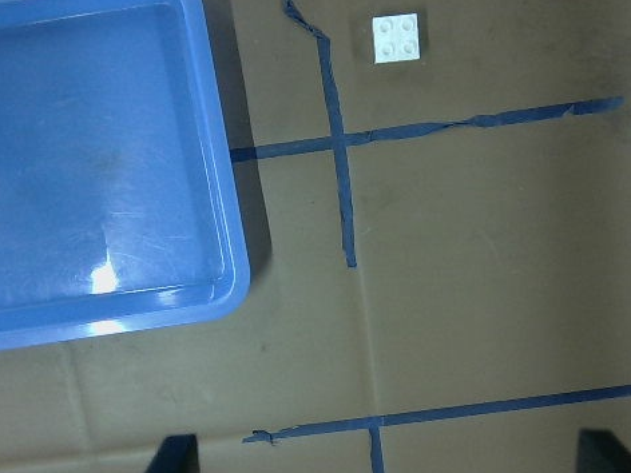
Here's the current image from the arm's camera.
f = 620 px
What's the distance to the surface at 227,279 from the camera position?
488 millimetres

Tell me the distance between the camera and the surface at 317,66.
465 millimetres

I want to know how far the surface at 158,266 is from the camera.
505 millimetres

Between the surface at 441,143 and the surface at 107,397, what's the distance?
350 millimetres

